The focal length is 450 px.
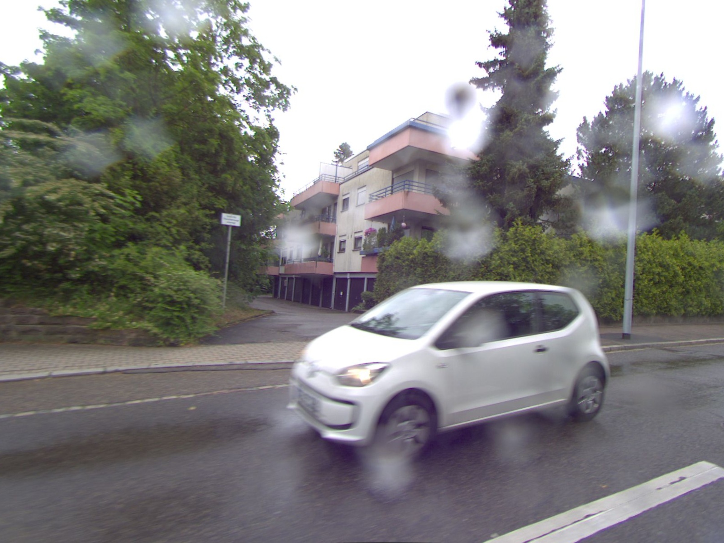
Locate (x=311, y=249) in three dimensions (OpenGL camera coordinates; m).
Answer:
(-3.94, 1.70, -35.69)

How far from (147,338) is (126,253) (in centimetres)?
188

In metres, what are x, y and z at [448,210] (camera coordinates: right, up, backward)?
(3.58, 2.41, -18.16)

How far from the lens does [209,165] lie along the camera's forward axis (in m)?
14.4

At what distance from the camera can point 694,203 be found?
20547 millimetres

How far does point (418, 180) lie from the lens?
21.6m

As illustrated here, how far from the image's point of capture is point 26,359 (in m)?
6.89

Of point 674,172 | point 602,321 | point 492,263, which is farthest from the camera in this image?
point 674,172

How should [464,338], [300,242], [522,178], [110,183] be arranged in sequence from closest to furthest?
[464,338] → [110,183] → [522,178] → [300,242]

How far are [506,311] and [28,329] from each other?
848 cm

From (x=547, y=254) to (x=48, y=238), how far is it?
12027mm

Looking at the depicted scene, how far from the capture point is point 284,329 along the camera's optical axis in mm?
10591

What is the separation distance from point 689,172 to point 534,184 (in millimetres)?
16778

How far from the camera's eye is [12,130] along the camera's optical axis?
9274 mm

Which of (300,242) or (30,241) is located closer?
(30,241)

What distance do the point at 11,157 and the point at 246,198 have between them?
6.26 meters

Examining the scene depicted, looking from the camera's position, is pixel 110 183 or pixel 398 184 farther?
pixel 398 184

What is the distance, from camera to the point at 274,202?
55.9 feet

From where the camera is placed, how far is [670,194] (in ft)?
77.8

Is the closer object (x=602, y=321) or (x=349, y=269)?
(x=602, y=321)

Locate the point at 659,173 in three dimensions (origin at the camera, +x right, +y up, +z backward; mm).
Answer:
(15046, 4762, -21694)

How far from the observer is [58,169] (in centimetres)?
953

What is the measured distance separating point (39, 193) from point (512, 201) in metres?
11.8
